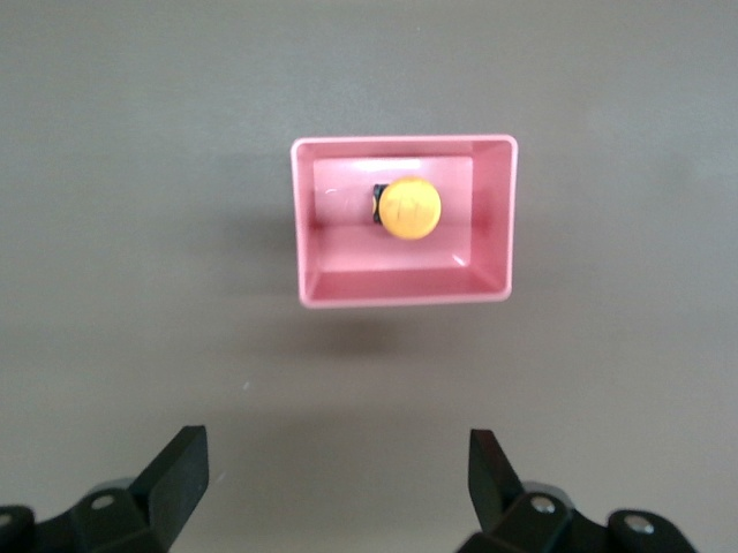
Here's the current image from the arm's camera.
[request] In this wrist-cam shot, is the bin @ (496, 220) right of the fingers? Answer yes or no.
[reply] Yes
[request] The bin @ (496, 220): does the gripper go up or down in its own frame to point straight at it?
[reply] Up
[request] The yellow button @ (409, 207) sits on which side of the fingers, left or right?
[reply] Right
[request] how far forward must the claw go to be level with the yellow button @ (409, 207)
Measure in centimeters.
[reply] 12.2 cm
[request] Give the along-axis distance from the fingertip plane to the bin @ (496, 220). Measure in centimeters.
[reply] 16.9 cm
